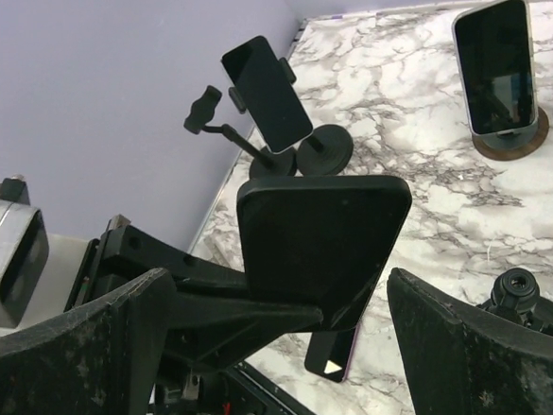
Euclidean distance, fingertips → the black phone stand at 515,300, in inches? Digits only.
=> 7
